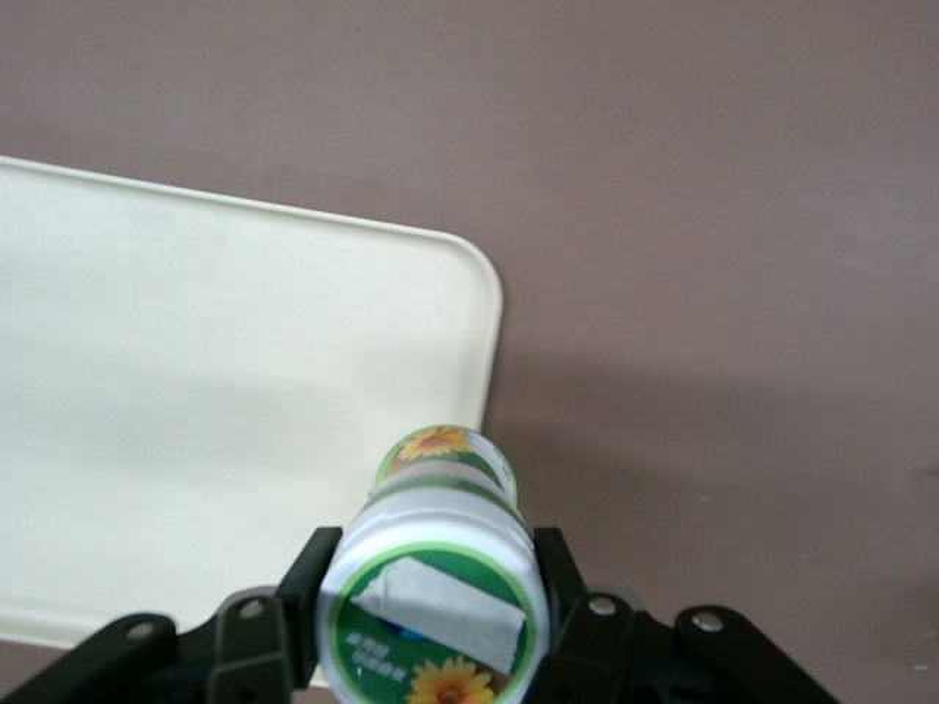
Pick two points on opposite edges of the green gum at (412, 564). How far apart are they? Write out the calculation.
True span ≈ 4.6 cm
Endpoints: (329, 564), (537, 564)
Span in pixels = 537 − 329 = 208 px
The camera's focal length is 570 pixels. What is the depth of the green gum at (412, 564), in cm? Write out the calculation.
Distance = focal length × true span ÷ span in pixels = 570 × 4.6 ÷ 208 = 12.6 cm
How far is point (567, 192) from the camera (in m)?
0.293
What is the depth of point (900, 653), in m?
0.339
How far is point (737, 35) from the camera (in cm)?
28.0
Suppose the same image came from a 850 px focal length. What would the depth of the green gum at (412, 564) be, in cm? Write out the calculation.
Distance = focal length × true span ÷ span in pixels = 850 × 4.6 ÷ 208 = 18.8 cm
